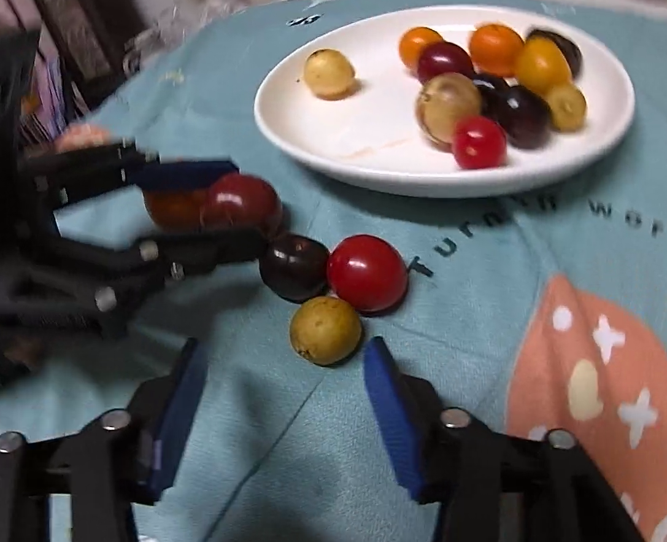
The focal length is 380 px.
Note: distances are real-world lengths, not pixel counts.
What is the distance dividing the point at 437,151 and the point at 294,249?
10.1 centimetres

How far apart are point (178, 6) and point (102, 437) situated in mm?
1364

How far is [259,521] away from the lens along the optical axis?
0.11m

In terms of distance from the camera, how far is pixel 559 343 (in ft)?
0.37

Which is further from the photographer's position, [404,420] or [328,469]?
[328,469]

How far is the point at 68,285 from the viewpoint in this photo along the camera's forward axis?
0.10m

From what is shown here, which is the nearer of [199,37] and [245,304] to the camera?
[245,304]

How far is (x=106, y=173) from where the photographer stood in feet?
0.52

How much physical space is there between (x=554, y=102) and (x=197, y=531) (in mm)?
257

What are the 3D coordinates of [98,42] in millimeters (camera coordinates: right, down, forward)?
(-961, -964, 1136)

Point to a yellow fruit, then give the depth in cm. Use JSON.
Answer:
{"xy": [324, 330], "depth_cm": 12.9}

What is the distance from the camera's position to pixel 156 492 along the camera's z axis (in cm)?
6.0

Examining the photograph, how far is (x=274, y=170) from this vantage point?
23.0 cm

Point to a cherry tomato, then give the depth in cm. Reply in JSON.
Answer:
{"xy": [367, 273], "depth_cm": 14.2}

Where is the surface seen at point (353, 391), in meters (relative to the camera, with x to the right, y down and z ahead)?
(0.008, 0.044, 0.132)

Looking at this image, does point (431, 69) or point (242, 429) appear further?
point (431, 69)

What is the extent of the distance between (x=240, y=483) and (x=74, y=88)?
83.50 inches

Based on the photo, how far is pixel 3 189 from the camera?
109 millimetres

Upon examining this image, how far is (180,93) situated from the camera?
1.205 ft
